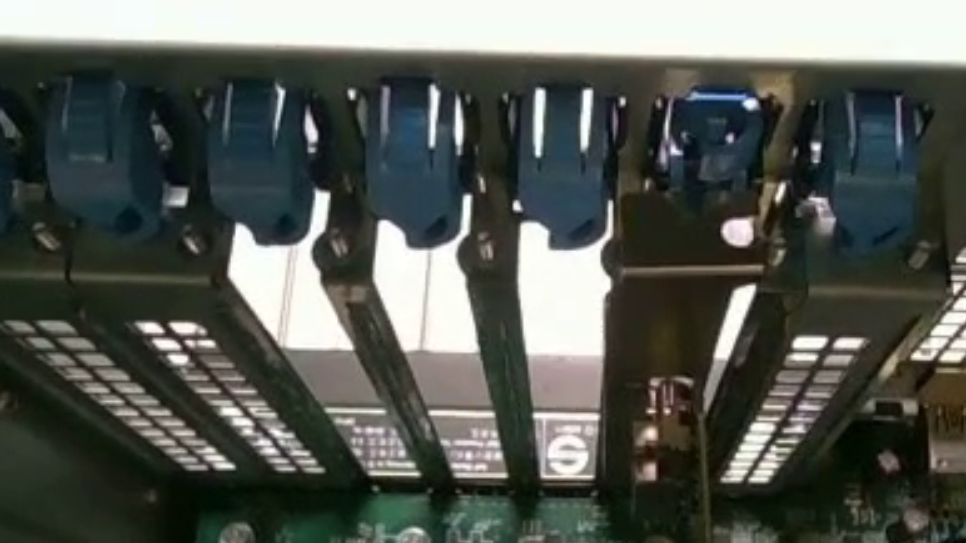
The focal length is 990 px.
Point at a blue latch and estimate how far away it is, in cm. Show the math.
Pixel: (259, 161)
Endpoints: (260, 83), (260, 243)
Apparent size = 243 - 83 = 160 px
Physical size ≈ 2.1 cm
Distance from the camera = focal length · physical size / apparent size = 990 · 2.1 / 160 = 13.0 cm
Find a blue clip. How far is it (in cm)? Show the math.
Pixel: (103, 156)
Endpoints: (105, 76), (105, 228)
Apparent size = 228 - 76 = 152 px
Physical size ≈ 1.9 cm
Distance from the camera = focal length · physical size / apparent size = 990 · 1.9 / 152 = 12.4 cm
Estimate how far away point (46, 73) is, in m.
0.123
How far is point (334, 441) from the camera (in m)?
0.208
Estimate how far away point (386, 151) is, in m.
0.126
